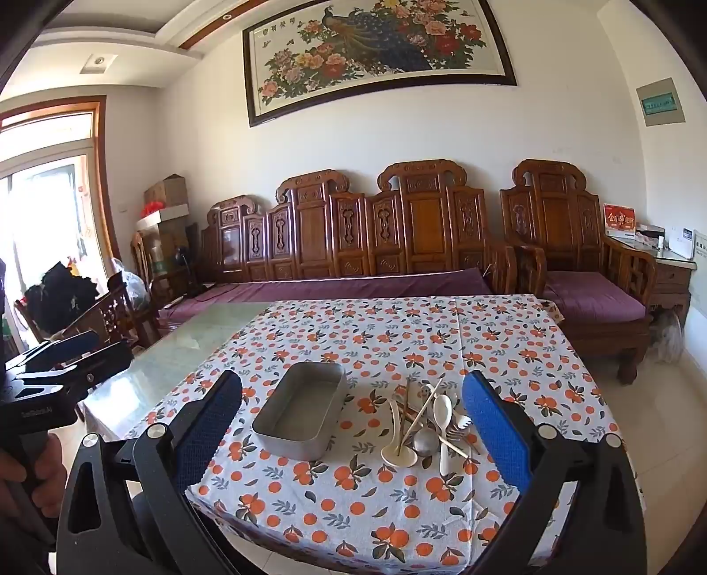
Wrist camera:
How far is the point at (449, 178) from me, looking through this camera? The camera is 1.38 m from the point at (449, 178).
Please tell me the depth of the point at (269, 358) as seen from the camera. Approximately 0.69 m.
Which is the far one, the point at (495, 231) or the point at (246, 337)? Probably the point at (495, 231).
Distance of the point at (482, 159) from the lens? Close to 1.31 m.
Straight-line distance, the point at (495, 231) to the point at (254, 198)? Best guess: 1.66 m.
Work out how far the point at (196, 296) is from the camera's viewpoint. Around 1.76 m.
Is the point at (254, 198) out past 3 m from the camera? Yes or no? no
